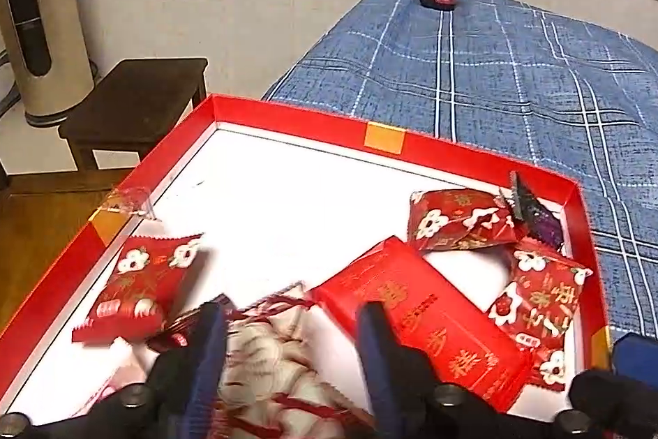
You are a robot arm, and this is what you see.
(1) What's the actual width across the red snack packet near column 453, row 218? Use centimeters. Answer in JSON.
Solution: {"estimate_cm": 3.2}
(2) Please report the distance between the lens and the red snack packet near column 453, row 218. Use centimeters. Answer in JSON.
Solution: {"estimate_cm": 20.4}
